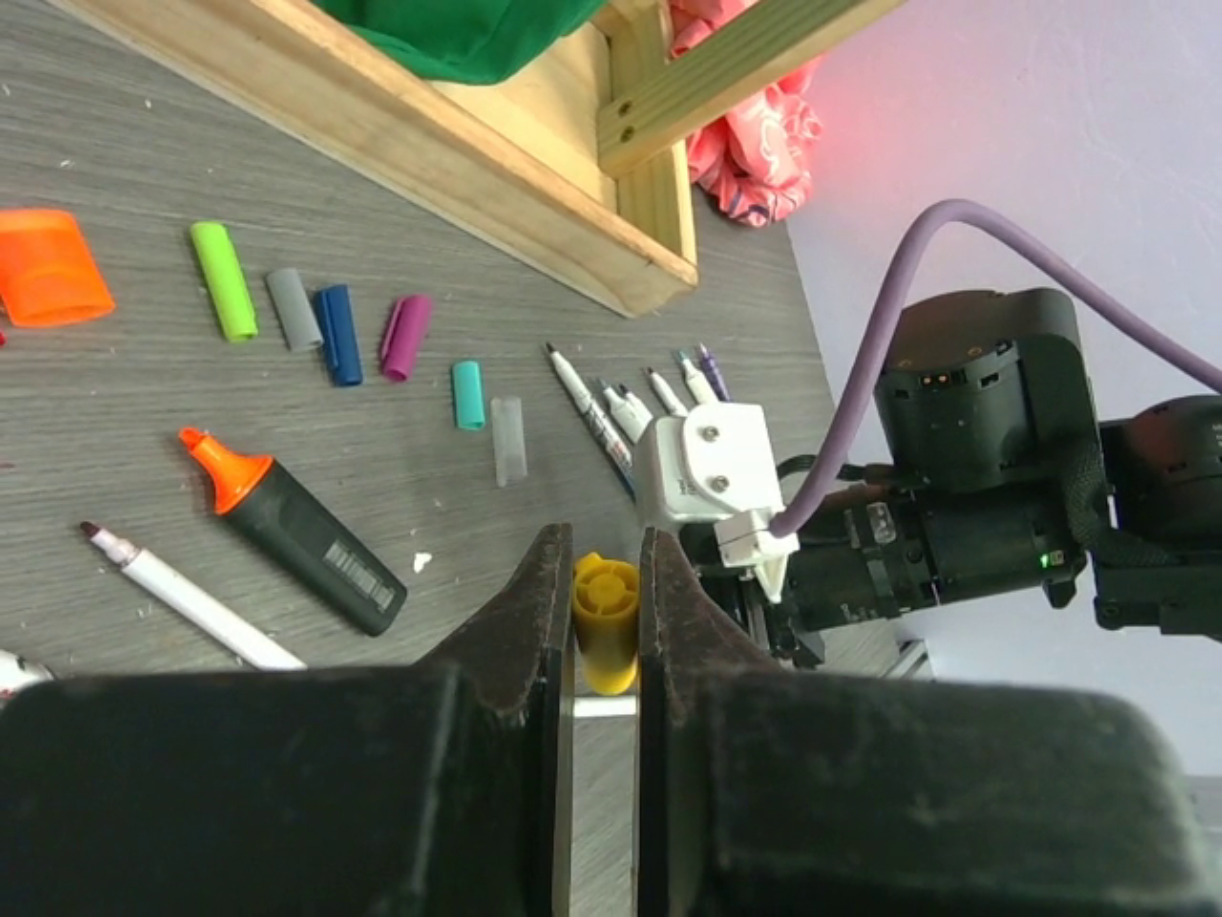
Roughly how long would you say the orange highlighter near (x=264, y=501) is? ~98 millimetres
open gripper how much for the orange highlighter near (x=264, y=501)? ~24 millimetres
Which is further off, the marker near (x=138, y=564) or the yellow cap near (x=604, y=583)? the marker
